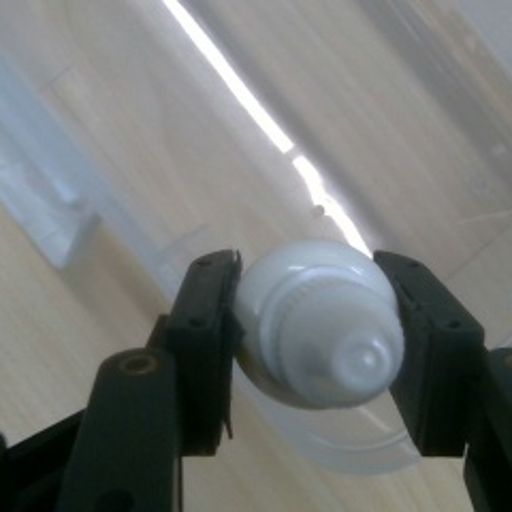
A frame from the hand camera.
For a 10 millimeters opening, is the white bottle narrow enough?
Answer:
no
